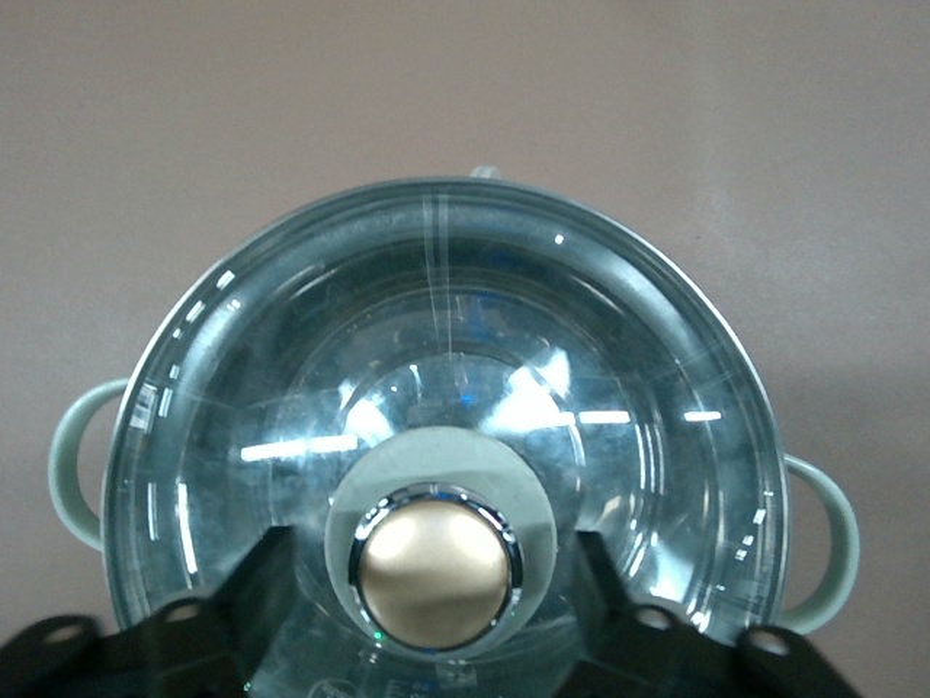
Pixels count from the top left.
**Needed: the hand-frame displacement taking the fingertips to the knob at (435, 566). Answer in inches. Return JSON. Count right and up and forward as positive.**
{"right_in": 0.1, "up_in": 0.5, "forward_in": -0.9}

